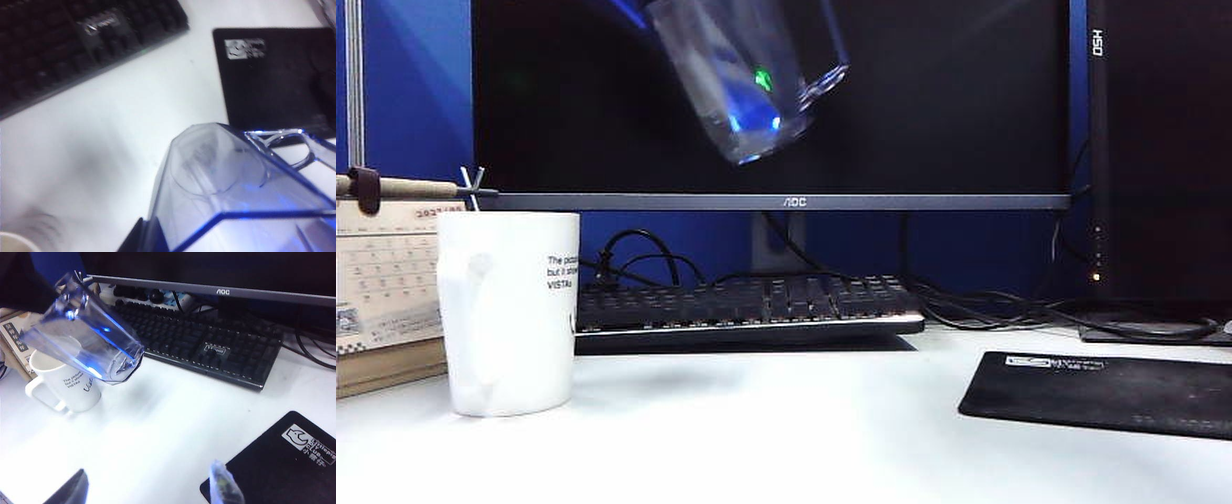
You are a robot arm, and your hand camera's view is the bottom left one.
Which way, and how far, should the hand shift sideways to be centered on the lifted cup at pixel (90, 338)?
About 6.4 centimetres to the left, I think.
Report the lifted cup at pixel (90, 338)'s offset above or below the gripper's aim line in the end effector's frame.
You need 0.2 centimetres up.
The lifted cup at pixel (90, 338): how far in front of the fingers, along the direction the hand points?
About 13.0 centimetres along the axis.
